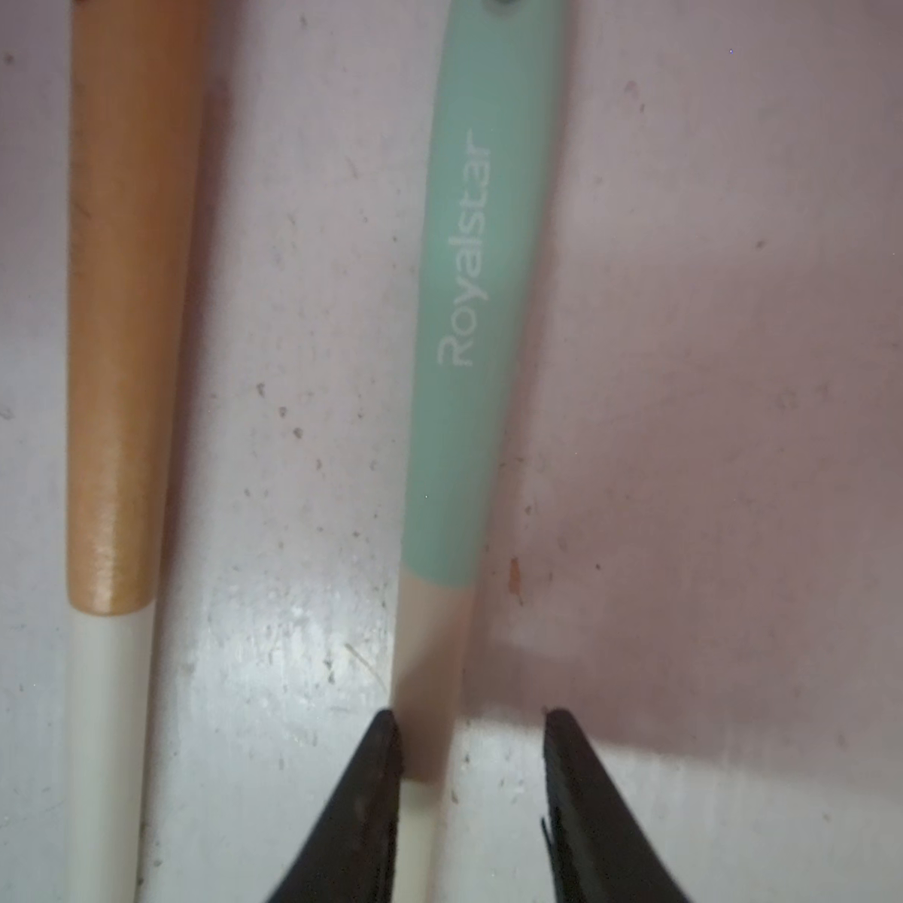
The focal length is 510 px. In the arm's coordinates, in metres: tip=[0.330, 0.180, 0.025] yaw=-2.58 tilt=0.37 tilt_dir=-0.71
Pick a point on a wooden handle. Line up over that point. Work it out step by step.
Wooden handle: at (138, 42)
Where the gripper would land: (484, 688)
Offset right in the picture: about -0.057 m
Offset up in the picture: about 0.115 m
Picture right, in the arm's axes = (cos(yaw), sin(yaw)) = (cos(-2.58), sin(-2.58)) = (-0.846, -0.533)
Picture up, in the arm's axes = (-sin(yaw), cos(yaw)) = (0.533, -0.846)
Move = offset right * picture right + offset up * picture up = -0.057 * (-0.846, -0.533) + 0.115 * (0.533, -0.846) = (0.110, -0.067) m
New position = tip + move = (0.330, 0.180) + (0.110, -0.067) = (0.440, 0.113) m
Length of the move = sqrt(0.110^2 + (-0.067)^2) = 0.129 m
Lined up to begin with (within 0.02 m)? 0.129 >= 0.02, so no
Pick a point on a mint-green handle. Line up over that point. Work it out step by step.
Mint-green handle: at (504, 67)
Where the gripper would land: (484, 688)
Offset right in the picture: about 0.004 m
Offset up in the picture: about 0.108 m
Picture right, in the arm's axes = (cos(yaw), sin(yaw)) = (cos(-2.58), sin(-2.58)) = (-0.846, -0.533)
Picture up, in the arm's axes = (-sin(yaw), cos(yaw)) = (0.533, -0.846)
Move = offset right * picture right + offset up * picture up = 0.004 * (-0.846, -0.533) + 0.108 * (0.533, -0.846) = (0.054, -0.093) m
New position = tip + move = (0.330, 0.180) + (0.054, -0.093) = (0.384, 0.087) m
Length of the move = sqrt(0.054^2 + (-0.093)^2) = 0.108 m
Lined up to begin with (within 0.02 m)? 0.108 >= 0.02, so no
